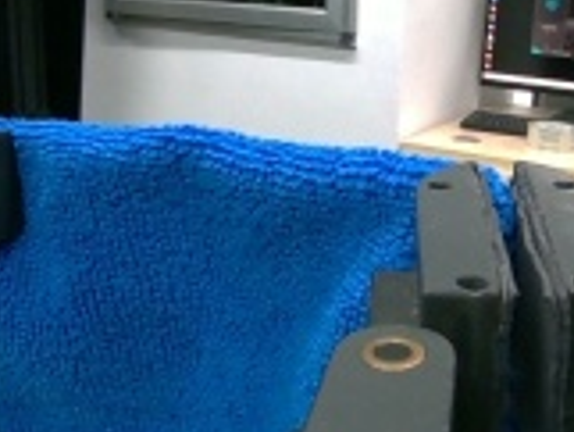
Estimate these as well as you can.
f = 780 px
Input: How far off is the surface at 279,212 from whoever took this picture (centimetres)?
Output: approximately 14 cm
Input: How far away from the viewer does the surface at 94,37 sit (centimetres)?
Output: approximately 188 cm
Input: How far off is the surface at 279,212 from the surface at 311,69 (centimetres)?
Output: approximately 146 cm
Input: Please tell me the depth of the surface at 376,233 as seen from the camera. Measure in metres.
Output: approximately 0.13 m
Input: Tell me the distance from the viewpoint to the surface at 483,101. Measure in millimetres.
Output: approximately 1872 mm
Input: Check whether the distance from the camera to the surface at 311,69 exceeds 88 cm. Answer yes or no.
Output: yes
